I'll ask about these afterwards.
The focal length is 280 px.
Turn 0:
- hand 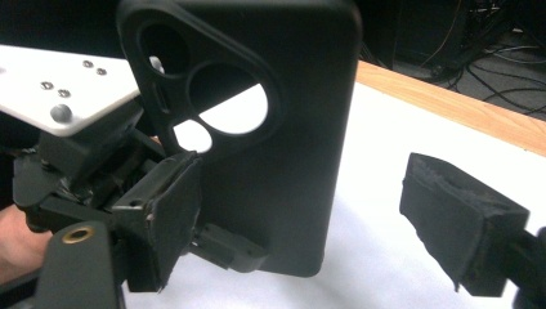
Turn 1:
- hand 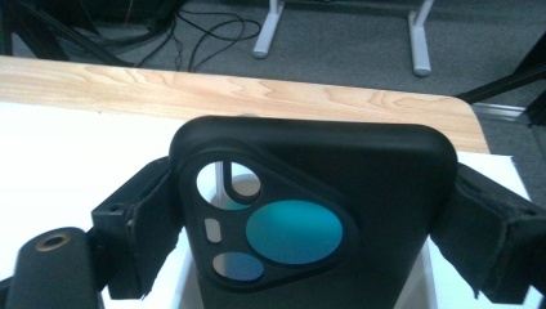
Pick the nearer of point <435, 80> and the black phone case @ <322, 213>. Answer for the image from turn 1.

The black phone case @ <322, 213>

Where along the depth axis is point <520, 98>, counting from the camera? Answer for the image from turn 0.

130.6 cm

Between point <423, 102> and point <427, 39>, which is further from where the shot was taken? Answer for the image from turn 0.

Point <427, 39>

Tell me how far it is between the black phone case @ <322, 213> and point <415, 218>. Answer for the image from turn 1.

2.6 cm

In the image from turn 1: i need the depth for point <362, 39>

142.0 cm

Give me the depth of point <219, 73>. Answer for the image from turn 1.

129.6 cm

